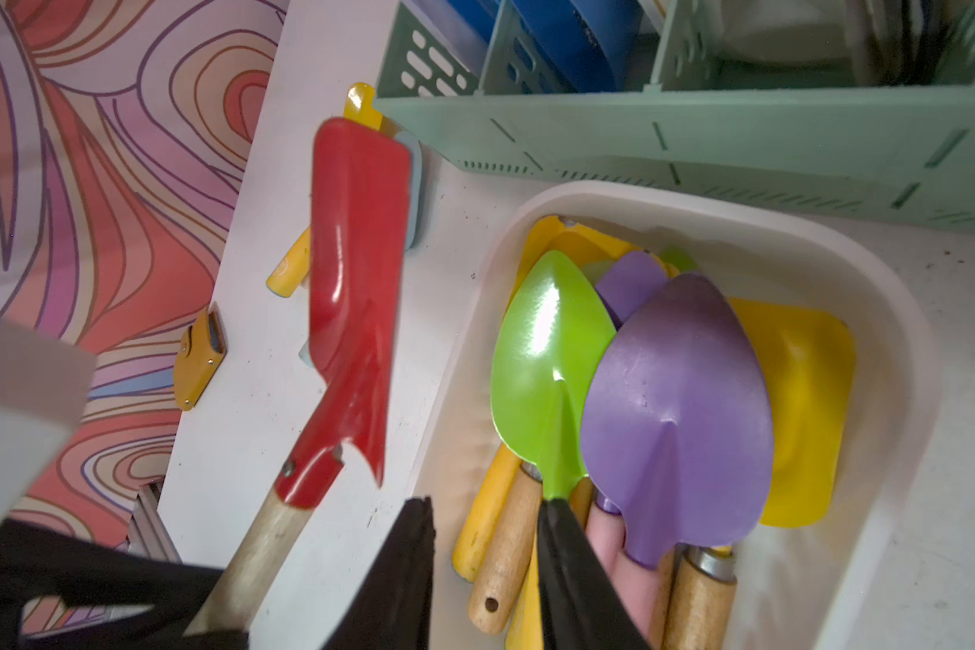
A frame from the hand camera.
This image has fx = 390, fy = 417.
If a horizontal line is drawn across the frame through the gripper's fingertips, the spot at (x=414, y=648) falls below it.
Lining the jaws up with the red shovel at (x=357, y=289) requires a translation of 0.04 m left and 0.04 m up.
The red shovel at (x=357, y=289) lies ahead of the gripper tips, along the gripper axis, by 0.05 m.
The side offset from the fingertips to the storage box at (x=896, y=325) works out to 0.12 m right.
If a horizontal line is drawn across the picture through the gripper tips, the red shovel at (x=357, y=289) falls above it.
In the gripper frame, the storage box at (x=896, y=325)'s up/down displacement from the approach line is 0.03 m up.
